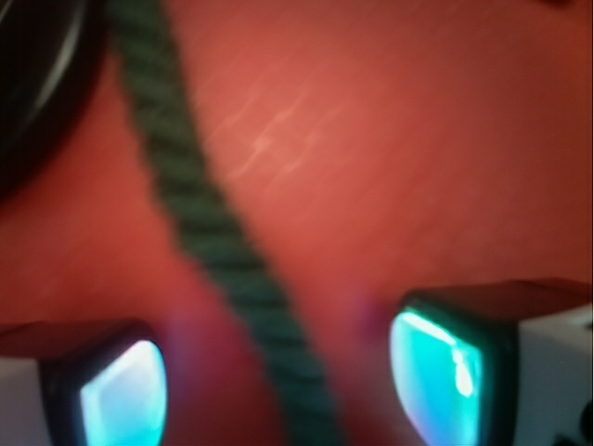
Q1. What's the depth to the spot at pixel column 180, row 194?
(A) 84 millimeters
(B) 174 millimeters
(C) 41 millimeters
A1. A

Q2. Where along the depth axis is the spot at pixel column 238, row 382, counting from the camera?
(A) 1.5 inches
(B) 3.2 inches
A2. B

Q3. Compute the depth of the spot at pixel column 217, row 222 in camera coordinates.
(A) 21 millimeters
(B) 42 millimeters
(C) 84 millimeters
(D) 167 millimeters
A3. C

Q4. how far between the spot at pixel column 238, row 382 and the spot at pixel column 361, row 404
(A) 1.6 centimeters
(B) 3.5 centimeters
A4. B

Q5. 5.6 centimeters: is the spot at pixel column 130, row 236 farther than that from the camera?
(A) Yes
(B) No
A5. A

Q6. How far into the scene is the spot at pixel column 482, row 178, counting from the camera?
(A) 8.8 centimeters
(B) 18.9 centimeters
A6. A

